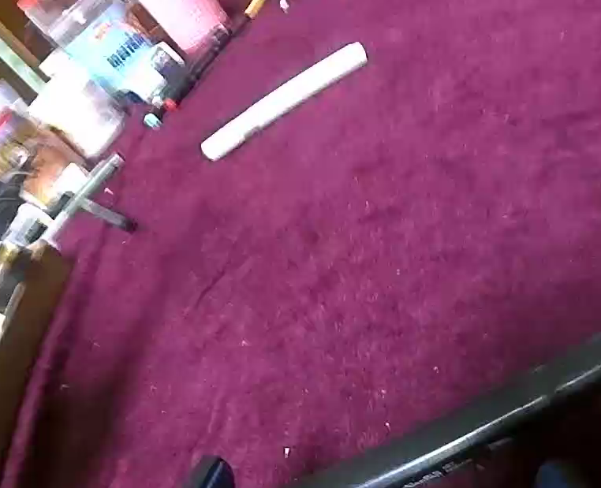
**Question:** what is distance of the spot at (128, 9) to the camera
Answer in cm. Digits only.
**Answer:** 58.3

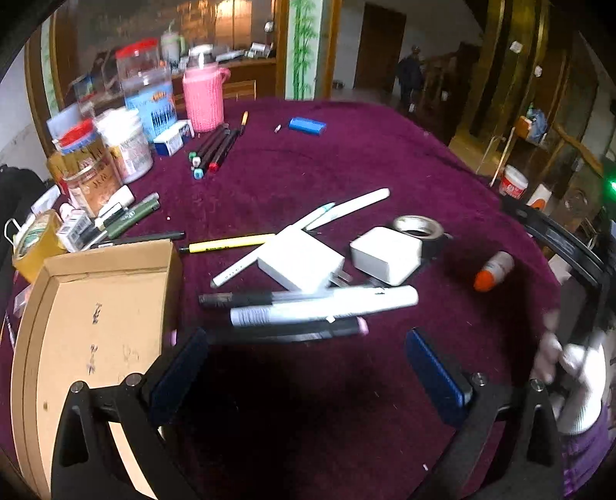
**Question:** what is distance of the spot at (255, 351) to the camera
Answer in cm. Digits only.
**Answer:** 19.8

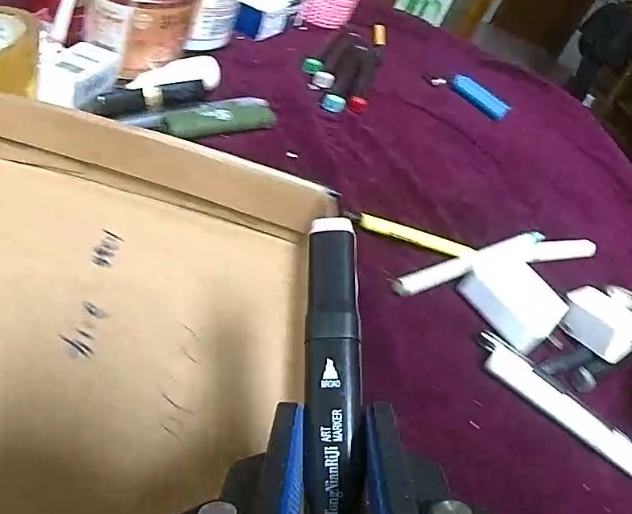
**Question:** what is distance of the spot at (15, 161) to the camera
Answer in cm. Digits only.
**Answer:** 23.9

